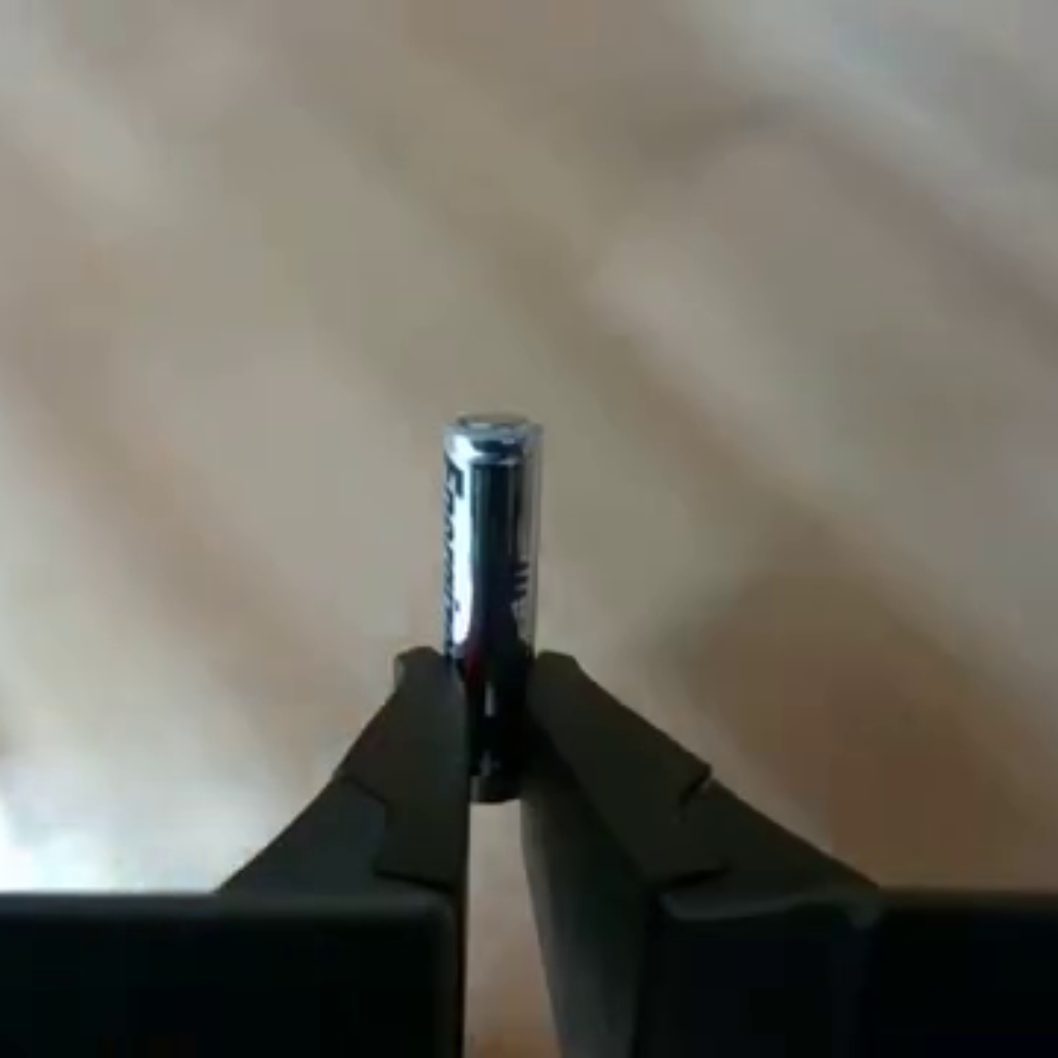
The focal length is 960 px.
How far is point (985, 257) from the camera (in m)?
0.132
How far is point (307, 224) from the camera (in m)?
0.174
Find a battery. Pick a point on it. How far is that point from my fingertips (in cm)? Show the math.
Where the fingertips would meet: at (503, 703), depth ≈ 11.0 cm
Battery: at (489, 442), depth ≈ 9.3 cm
Ahead = object depth − fingertip depth = 9.3 − 11.0 = -1.7 cm
Right of the fingertips ≈ -0.3 cm
Down from the fingertips ≈ -2.8 cm
Total distance = √(ahead² + right² + down²) = √((-1.7)² + (-0.3)² + (-2.8)²) = 3.3 cm
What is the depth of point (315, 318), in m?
0.176
